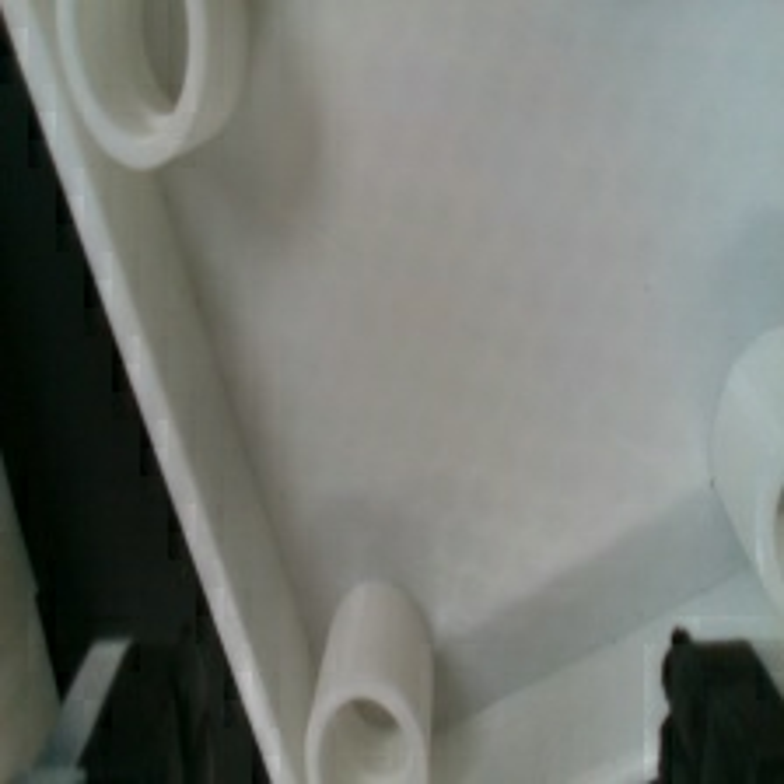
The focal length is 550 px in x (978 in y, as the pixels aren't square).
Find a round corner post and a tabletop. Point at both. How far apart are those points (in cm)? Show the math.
Round corner post: pixel (365, 687), depth ~ 14.0 cm
Tabletop: pixel (467, 295), depth ~ 14.6 cm
Difference in the image plane ~ 6.2 cm
Depth difference = 14.6 - 14.0 = 0.6 cm
Total distance = sqrt(difference in the image plane**2 + depth difference**2) = sqrt(6.2**2 + 0.6**2) = 6.2 cm
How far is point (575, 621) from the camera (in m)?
0.159
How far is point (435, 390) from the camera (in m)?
0.152
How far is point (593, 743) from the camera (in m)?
0.141
